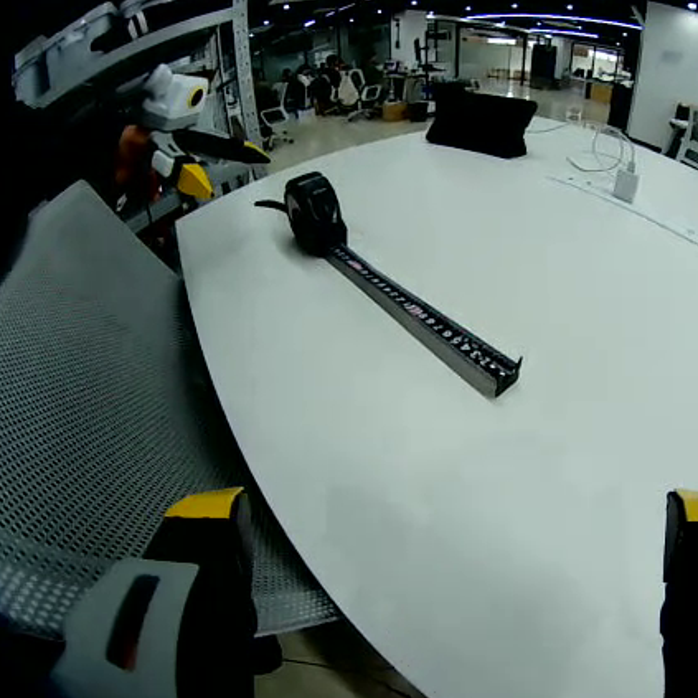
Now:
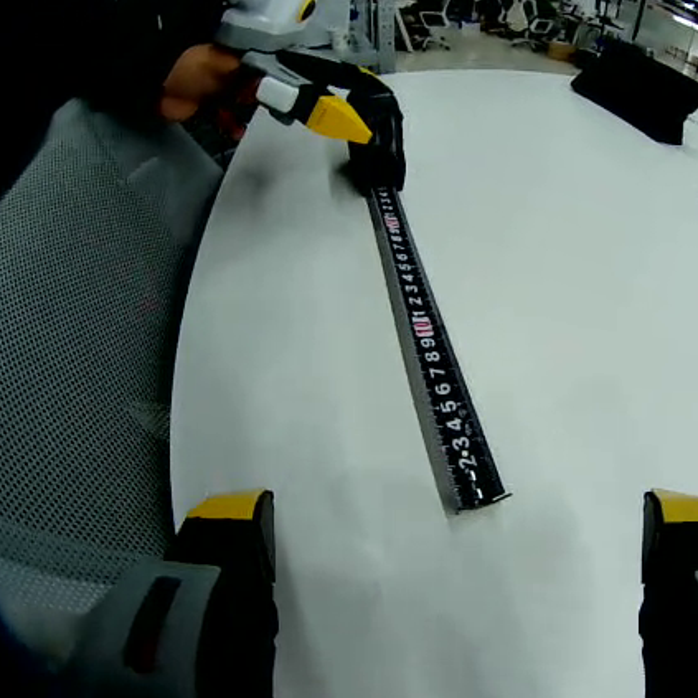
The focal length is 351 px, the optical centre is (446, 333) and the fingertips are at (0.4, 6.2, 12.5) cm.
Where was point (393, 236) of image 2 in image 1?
[362, 272]
